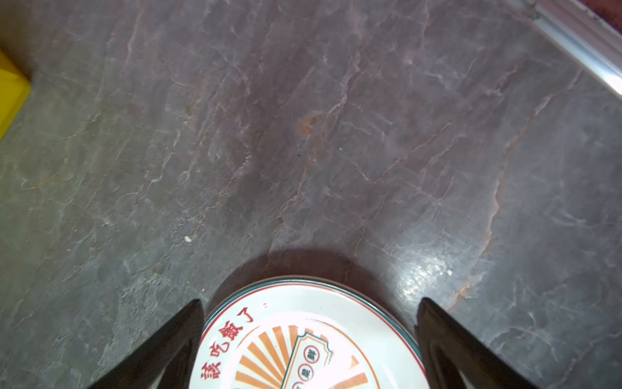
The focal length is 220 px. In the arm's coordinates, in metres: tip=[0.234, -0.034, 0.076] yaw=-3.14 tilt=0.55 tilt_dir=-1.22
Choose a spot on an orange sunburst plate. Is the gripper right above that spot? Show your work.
Orange sunburst plate: at (303, 336)
Spot straight below the gripper: (324, 276)
Error right in the image ≈ -0.016 m
Error up in the image ≈ -0.042 m
Image right, in the arm's axes = (cos(yaw), sin(yaw)) = (cos(-3.14), sin(-3.14)) = (-1.000, -0.002)
Image up, in the arm's axes = (-sin(yaw), cos(yaw)) = (0.002, -1.000)
Move = error right · image right + error up · image up = -0.016 · (-1.000, -0.002) + (-0.042) · (0.002, -1.000) = (0.016, 0.042) m
Target = tip + move = (0.234, -0.034) + (0.016, 0.042) = (0.250, 0.008) m
Length of the move = √(0.016² + 0.042²) = 0.045 m
Lined up (within 0.02 m)? 0.045 ≥ 0.02, so no
